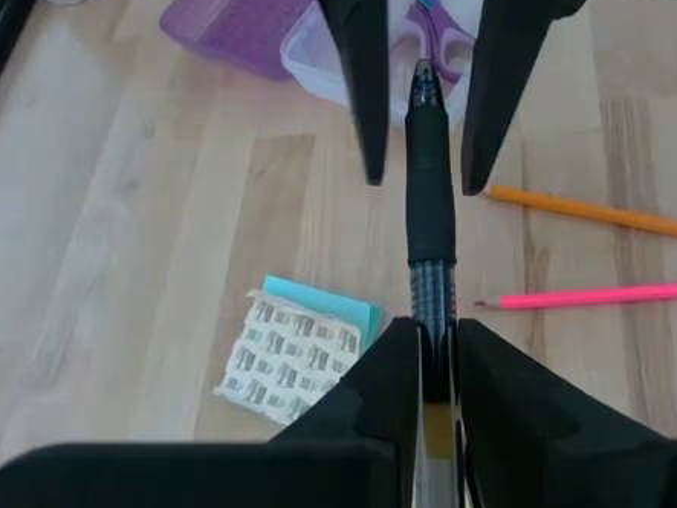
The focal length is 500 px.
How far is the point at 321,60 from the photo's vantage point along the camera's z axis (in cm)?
36.4

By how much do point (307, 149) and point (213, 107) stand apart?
0.100m

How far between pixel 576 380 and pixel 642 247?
0.262ft

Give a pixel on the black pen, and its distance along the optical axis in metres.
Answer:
(427, 207), 0.107 metres

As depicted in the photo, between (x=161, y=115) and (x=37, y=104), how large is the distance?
0.477 feet

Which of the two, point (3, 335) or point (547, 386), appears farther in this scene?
point (3, 335)

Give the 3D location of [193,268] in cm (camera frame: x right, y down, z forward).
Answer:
(-9.6, 1.0, 34.5)

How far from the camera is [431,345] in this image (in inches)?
3.87

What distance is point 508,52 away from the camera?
113 millimetres

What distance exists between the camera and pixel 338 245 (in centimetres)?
31.2

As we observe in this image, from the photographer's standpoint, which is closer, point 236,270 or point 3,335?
point 236,270

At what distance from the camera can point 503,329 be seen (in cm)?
25.6

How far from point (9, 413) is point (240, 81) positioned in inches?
11.19

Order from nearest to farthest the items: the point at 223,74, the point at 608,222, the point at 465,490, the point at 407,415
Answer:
the point at 407,415
the point at 465,490
the point at 608,222
the point at 223,74

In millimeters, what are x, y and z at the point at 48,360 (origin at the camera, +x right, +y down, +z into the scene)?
(-196, 72, 358)

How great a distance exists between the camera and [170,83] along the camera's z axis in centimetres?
43.0

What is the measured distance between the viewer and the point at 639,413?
218mm

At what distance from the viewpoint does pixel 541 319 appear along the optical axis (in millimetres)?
251
